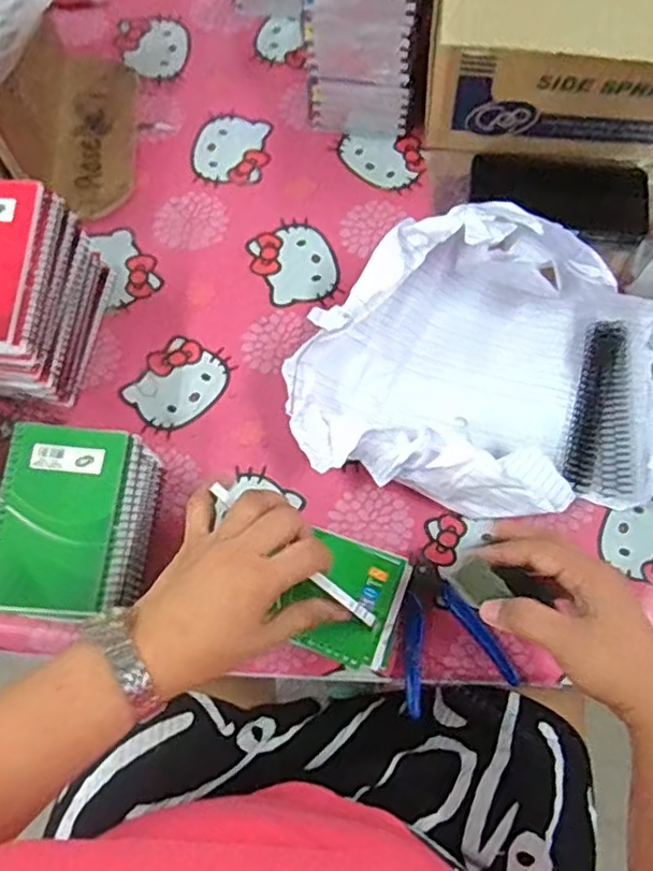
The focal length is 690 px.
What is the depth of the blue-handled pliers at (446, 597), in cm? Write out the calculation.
Edge pixels: (419, 558), (418, 718)
Actual size across the view ≈ 12.2 cm
Size in the image = sqrt((419 - 418)^2 + (718 - 558)^2) = 160 px
Depth = focal length * actual size / size in the image = 690 * 12.2 / 160 = 52.6 cm
